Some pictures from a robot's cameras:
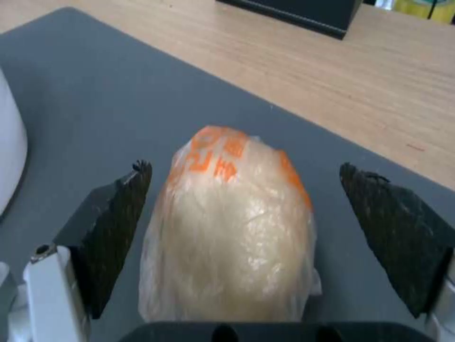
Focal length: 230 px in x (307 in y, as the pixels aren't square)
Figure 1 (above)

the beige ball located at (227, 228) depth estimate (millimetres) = 102
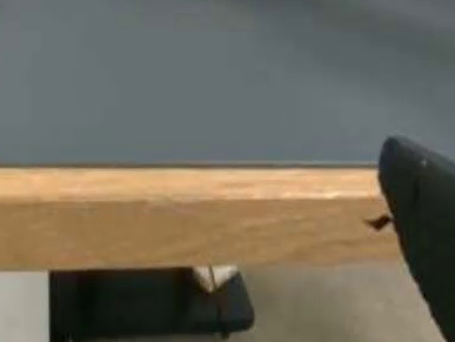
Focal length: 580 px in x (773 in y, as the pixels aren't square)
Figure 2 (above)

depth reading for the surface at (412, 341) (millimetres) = 1454
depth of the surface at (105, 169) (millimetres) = 209
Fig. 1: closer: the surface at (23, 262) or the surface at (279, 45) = surface at (23, 262)
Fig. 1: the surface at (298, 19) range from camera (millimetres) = 309
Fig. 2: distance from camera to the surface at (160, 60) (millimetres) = 277
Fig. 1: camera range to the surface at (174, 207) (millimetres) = 109
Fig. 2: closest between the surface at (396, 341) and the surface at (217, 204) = surface at (217, 204)
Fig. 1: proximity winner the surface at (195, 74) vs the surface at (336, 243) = surface at (336, 243)
